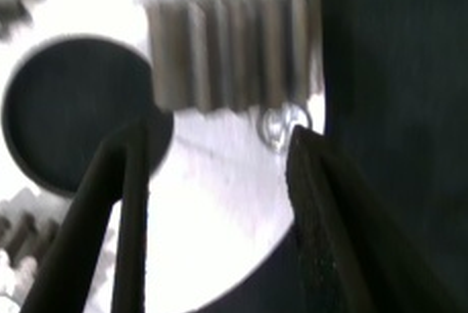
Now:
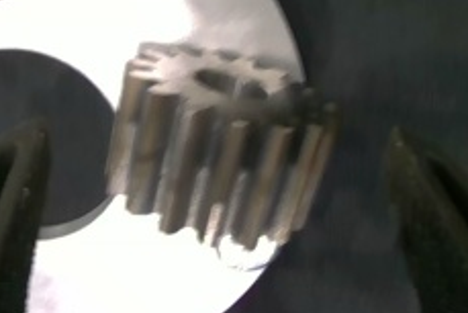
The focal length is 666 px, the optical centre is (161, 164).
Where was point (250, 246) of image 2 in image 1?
[280, 109]
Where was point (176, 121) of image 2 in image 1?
[193, 27]
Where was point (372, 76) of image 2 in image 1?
out of view
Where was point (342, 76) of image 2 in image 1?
out of view
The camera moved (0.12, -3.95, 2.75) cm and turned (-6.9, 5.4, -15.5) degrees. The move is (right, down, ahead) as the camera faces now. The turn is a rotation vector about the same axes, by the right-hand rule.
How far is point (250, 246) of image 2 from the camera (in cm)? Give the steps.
In image 1: (280, 109)
Lens distortion: small
Corrected for the turn = (280, 109) rotated by (6.9, -5.4, 15.5) degrees = (239, 55)
Parallax in y = 55 - 246 = -191 px
Pixels from centre = 55 - 164 = -109 px
Depth = (focal length * move down - pixels from centre * move ahead) / parallax = (666 * (-3.95) - (-109) * 2.75) / (-191) = (-2630.7 - (-299.75)) / (-191) = -2330.95 / (-191) = 12.2 cm
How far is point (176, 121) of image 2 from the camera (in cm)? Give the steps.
In image 1: (193, 27)
Lens distortion: small
Corrected for the turn = (193, 27) rotated by (6.9, -5.4, 15.5) degrees = (178, -52)
Parallax in y = -52 - 121 = -173 px
Pixels from centre = -52 - 164 = -216 px
Depth = (focal length * move down - pixels from centre * move ahead) / parallax = (666 * (-3.95) - (-216) * 2.75) / (-173) = (-2630.7 - (-594)) / (-173) = -2036.7 / (-173) = 11.8 cm
